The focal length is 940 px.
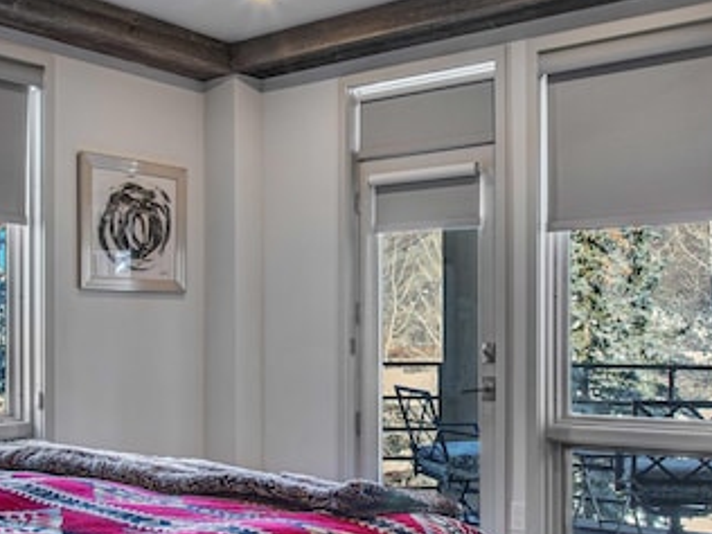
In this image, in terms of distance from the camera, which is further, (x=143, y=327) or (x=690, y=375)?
(x=143, y=327)

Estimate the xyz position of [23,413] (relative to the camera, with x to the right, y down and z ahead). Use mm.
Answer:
(-1446, 640, 4072)

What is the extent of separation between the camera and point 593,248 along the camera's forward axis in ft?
12.8

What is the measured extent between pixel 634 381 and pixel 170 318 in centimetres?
223

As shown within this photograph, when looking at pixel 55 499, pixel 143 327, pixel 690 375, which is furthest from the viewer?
pixel 143 327

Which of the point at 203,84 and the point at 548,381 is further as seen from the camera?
the point at 203,84

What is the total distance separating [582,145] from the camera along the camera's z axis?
3855 mm

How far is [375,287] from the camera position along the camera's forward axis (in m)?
4.50

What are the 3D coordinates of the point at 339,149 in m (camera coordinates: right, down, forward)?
(-0.08, -0.56, 4.55)

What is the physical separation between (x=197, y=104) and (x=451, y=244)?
1.54 m

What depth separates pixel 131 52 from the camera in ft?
14.5

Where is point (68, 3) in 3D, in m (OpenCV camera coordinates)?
(-1.19, -1.09, 3.98)

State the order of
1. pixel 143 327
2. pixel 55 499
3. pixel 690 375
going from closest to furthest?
pixel 55 499
pixel 690 375
pixel 143 327

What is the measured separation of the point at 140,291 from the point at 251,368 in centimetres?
67

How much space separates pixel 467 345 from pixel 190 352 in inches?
56.3

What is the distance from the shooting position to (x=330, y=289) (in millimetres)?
4524

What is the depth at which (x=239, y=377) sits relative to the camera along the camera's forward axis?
465 centimetres

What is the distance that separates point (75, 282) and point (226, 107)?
1.20 m

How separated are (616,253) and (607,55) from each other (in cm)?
79

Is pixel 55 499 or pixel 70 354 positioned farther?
pixel 70 354

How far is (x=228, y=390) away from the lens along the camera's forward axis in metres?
4.65

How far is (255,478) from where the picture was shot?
2130 mm

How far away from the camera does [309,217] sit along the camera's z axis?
4629mm
